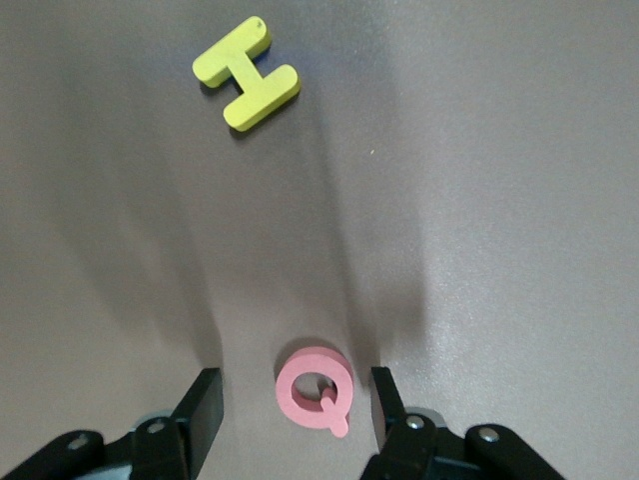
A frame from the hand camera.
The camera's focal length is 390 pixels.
In camera coordinates, point (348, 194) has a depth of 152 mm.
In the real scene, point (127, 371) and point (601, 390) are separated by 200 mm, point to point.
Relative to the camera, point (502, 188) sits at a depth of 148 mm.
